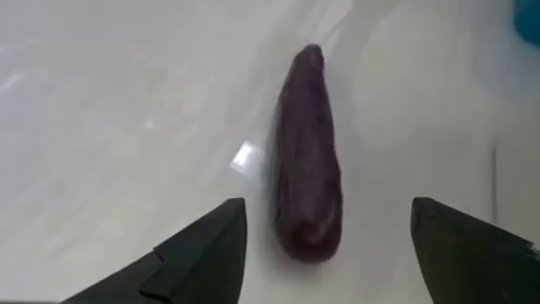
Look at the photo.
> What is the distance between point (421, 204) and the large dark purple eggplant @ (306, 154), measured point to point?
roughly 10.8 cm
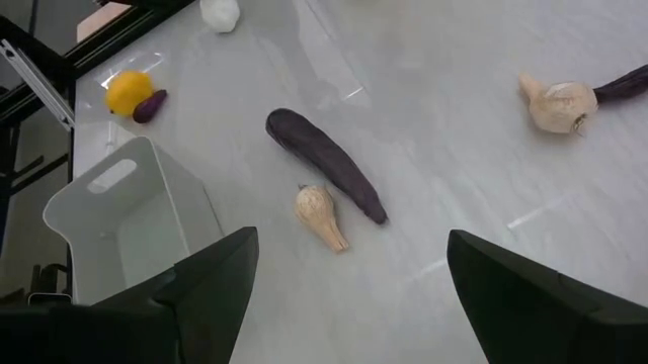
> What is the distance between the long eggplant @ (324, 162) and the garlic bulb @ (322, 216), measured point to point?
roughly 5.3 cm
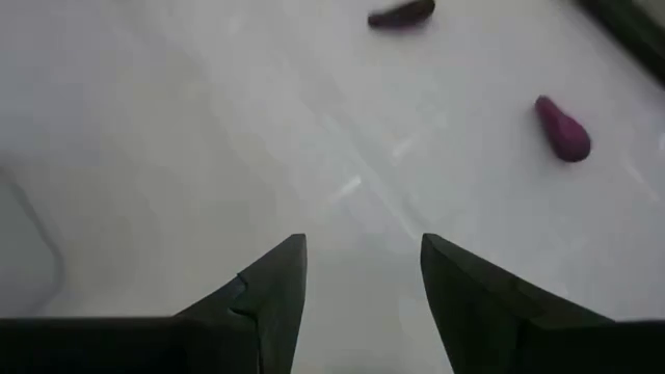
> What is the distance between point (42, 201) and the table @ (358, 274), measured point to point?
roughly 30.1 cm
